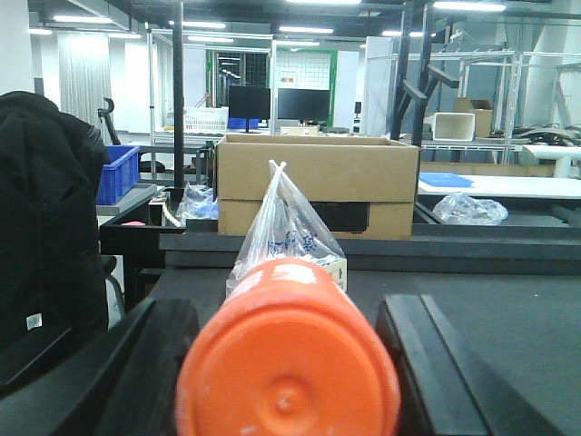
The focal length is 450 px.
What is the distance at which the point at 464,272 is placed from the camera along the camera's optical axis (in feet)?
3.310

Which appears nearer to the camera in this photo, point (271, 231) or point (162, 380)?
point (162, 380)

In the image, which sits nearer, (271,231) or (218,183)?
(271,231)

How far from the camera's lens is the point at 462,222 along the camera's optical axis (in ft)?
5.300

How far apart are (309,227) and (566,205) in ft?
5.267

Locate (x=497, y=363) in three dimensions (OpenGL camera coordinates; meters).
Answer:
(0.323, -0.245, -0.667)

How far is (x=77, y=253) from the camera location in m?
1.007

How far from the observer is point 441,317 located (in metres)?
0.095

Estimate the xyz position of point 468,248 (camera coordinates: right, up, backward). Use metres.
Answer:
(0.418, -0.111, -0.994)

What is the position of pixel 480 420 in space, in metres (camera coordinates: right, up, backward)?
(0.029, -0.032, -0.066)

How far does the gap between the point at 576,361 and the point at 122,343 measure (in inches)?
31.27

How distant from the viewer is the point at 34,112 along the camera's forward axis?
1.002 m

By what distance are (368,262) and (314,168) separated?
0.243m

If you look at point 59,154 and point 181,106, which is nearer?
point 59,154

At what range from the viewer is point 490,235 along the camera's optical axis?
1246 millimetres

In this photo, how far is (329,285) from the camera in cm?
10.1

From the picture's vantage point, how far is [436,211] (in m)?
1.730

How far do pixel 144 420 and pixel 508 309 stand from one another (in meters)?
0.922

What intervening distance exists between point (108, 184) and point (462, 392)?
1.504m

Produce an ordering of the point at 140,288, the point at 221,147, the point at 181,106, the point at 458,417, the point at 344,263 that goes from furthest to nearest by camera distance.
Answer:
the point at 181,106, the point at 140,288, the point at 221,147, the point at 344,263, the point at 458,417

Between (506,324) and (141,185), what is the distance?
1.390m

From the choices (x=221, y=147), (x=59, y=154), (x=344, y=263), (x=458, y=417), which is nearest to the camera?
(x=458, y=417)

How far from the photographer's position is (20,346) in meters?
0.848
